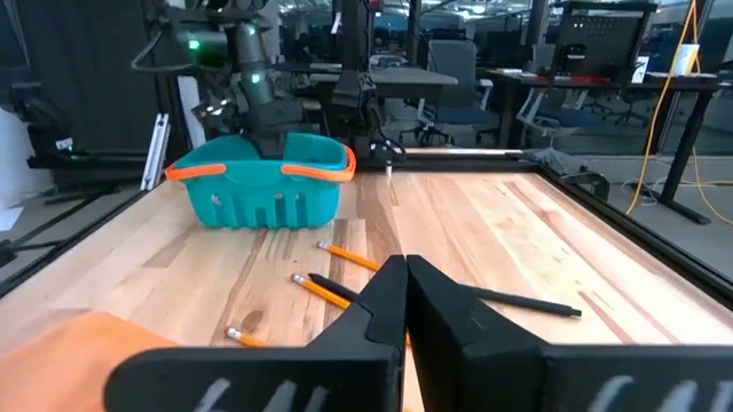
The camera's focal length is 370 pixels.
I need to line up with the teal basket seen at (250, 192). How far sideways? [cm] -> About 16.3 cm to the left, I think.
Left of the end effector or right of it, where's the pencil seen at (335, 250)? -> left
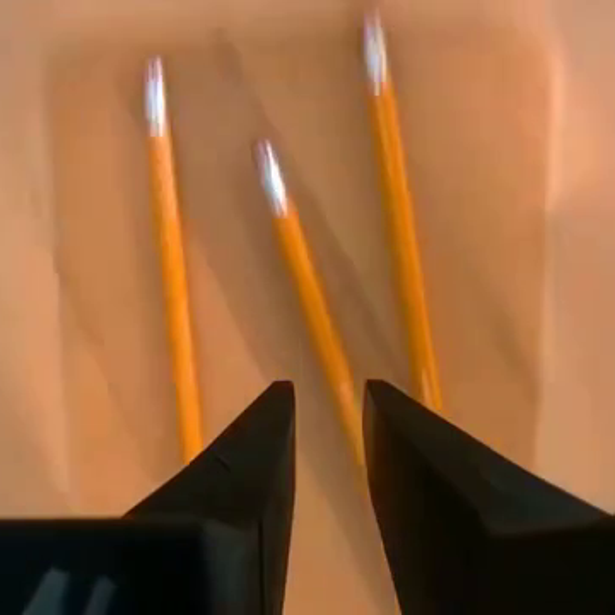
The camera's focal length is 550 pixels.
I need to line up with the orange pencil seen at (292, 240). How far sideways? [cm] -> About 0.6 cm to the left, I think.
